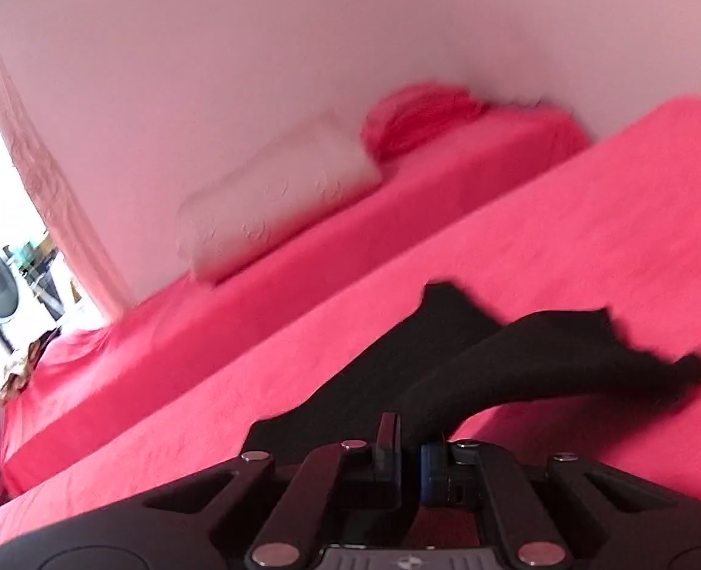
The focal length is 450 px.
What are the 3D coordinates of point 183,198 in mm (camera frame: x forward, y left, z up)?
(1480, 583, 303)

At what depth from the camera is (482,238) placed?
1.343 feet

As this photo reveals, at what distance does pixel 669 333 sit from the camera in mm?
188

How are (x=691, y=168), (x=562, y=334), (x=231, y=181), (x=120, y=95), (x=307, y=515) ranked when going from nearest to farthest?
(x=307, y=515) < (x=562, y=334) < (x=691, y=168) < (x=231, y=181) < (x=120, y=95)

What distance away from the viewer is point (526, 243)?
1.165ft

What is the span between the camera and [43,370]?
3.661 ft

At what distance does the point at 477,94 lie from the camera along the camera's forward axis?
1.33 m

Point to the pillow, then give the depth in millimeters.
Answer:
[277, 193], 958 millimeters

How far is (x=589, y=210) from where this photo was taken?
343 mm

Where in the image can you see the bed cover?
(671, 235)

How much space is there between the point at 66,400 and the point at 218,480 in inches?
46.71

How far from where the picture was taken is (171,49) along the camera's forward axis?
131.0cm

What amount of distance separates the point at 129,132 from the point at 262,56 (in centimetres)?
52.4

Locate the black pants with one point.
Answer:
(519,362)

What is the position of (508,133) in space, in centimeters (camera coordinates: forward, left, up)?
(88.7, -32.7, 32.9)

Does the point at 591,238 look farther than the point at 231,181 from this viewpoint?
No

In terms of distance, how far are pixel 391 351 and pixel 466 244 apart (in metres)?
0.16

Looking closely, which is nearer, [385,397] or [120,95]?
[385,397]

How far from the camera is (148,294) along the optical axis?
158.6cm

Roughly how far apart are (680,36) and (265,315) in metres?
0.90
